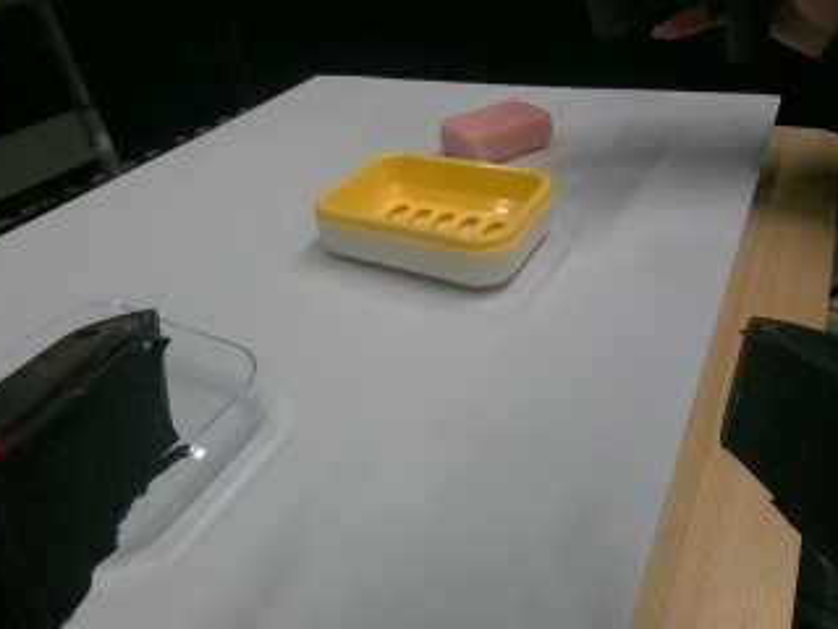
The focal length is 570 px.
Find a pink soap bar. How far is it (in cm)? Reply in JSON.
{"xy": [498, 132], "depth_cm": 43.1}
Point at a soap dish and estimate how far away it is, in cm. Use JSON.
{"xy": [467, 205], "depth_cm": 36.9}
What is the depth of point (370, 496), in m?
0.219
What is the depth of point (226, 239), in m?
0.401
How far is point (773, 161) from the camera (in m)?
0.399
